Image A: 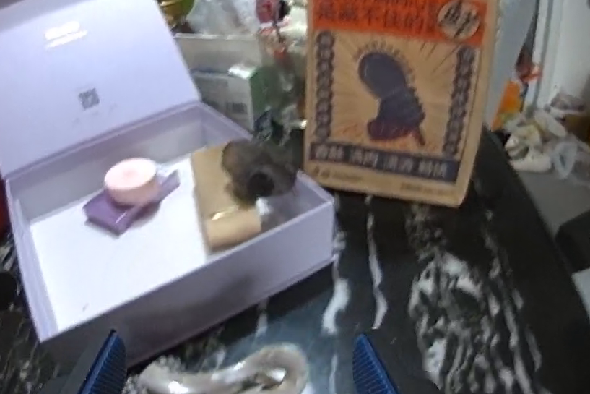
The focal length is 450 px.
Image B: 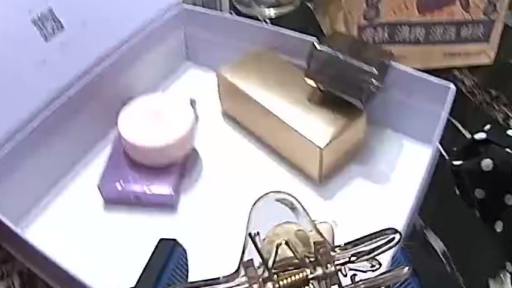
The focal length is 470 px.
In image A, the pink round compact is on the left.
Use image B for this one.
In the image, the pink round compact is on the left.
